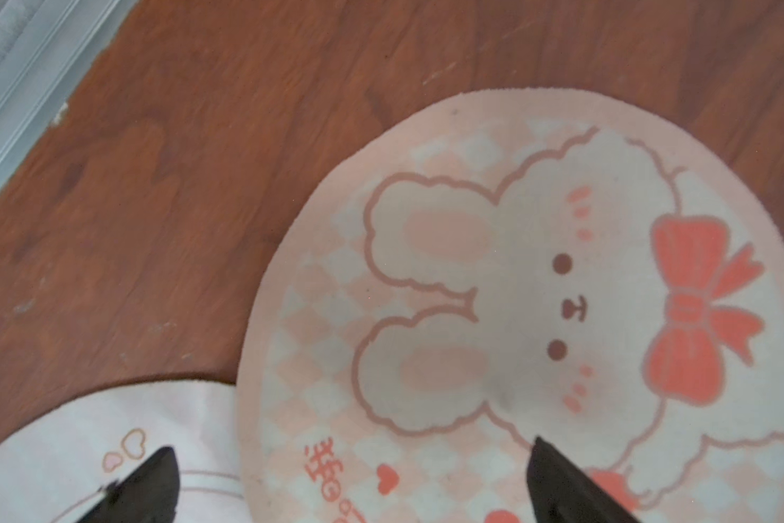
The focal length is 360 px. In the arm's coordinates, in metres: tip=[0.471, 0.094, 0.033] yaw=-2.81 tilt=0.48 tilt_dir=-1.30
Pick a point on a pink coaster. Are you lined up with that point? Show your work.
Pink coaster: at (531, 273)
Spot straight below the gripper: (355, 428)
Error right in the image ≈ 0.054 m
Error up in the image ≈ 0.044 m
Image right, in the arm's axes = (cos(yaw), sin(yaw)) = (cos(-2.81), sin(-2.81)) = (-0.946, -0.326)
Image up, in the arm's axes = (-sin(yaw), cos(yaw)) = (0.326, -0.946)
Move = error right · image right + error up · image up = 0.054 · (-0.946, -0.326) + 0.044 · (0.326, -0.946) = (-0.037, -0.059) m
New position = tip + move = (0.471, 0.094) + (-0.037, -0.059) = (0.434, 0.035) m
Length of the move = √((-0.037)² + (-0.059)²) = 0.070 m
Lined up (within 0.02 m)? 0.070 ≥ 0.02, so no
